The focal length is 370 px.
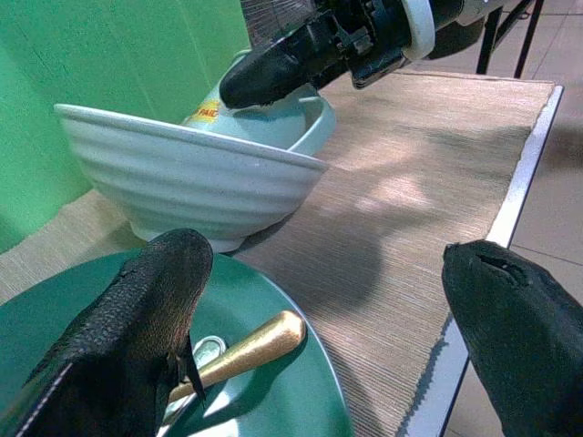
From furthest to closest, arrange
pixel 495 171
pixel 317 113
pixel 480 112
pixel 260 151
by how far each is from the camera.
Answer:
pixel 480 112 → pixel 495 171 → pixel 317 113 → pixel 260 151

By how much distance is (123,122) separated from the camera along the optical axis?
15.5 cm

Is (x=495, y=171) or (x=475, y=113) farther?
(x=475, y=113)

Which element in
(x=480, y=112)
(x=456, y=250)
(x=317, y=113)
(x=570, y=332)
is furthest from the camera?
(x=480, y=112)

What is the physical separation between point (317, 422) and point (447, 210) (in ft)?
0.525

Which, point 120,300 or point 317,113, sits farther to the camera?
point 317,113

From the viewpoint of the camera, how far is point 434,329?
7.49 inches

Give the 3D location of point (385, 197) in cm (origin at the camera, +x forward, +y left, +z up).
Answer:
(26.7, -6.6, 1.5)

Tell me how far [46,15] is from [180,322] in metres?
0.321

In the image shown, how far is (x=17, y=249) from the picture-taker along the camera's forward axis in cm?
31.4

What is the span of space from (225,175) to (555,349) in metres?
0.139

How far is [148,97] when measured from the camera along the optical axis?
14.78 inches

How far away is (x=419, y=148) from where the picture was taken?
0.299 m

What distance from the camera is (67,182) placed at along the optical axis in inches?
13.25

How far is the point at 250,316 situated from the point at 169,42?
31.1cm

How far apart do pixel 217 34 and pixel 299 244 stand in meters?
0.294

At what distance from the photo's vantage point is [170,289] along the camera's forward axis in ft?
0.252

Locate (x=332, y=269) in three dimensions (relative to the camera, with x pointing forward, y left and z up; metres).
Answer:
(0.231, -0.024, -0.032)

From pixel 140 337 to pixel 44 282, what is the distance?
19.6cm

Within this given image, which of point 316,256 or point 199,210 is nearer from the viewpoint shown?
point 199,210

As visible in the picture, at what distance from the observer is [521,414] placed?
0.226 feet

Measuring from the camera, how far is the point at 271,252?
251mm

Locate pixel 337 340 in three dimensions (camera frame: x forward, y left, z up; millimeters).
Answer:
(197, -23, -65)
